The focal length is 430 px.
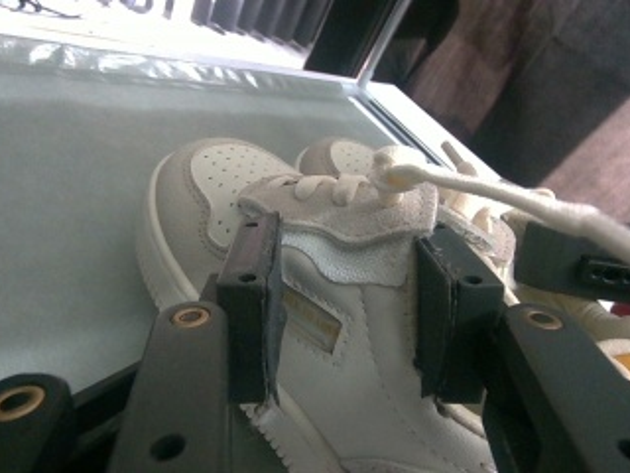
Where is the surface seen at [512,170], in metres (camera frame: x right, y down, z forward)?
(0.569, -0.190, 1.248)

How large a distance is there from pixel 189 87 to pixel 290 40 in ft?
7.279

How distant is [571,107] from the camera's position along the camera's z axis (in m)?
1.125

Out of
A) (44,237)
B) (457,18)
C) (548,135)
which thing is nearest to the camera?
(44,237)

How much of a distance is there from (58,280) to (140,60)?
187 millimetres

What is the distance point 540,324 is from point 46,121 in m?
0.226

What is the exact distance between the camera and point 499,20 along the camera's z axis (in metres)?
1.230

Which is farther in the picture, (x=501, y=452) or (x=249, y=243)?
(x=249, y=243)

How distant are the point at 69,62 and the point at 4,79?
0.044 m

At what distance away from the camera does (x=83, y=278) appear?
0.505 ft

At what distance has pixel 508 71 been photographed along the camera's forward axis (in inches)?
48.35

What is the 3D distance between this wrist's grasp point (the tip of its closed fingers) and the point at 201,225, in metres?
0.047

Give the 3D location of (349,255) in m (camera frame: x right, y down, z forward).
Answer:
(0.008, 0.004, 0.099)

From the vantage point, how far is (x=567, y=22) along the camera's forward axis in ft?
3.602

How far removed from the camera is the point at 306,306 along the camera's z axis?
3.93 inches

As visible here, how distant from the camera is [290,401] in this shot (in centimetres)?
9.9

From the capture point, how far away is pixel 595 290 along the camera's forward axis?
0.149m

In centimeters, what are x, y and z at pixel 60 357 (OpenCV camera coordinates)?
(-8.0, 3.8, 13.1)

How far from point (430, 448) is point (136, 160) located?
189 mm

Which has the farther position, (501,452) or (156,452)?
(501,452)

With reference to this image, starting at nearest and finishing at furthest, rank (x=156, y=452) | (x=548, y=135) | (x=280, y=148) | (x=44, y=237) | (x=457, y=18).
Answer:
(x=156, y=452)
(x=44, y=237)
(x=280, y=148)
(x=548, y=135)
(x=457, y=18)

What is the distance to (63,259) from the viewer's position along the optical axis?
6.14 inches

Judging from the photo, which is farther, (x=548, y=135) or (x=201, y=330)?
(x=548, y=135)

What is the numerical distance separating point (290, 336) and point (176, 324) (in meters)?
0.038

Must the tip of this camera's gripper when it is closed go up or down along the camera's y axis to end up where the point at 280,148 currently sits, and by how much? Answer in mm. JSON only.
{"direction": "up", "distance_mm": 66}

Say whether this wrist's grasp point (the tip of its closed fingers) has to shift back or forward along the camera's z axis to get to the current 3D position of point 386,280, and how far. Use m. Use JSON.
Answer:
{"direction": "back", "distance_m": 0.018}

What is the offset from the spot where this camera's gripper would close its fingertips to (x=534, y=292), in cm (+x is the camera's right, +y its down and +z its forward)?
(7.8, 1.4, 5.2)
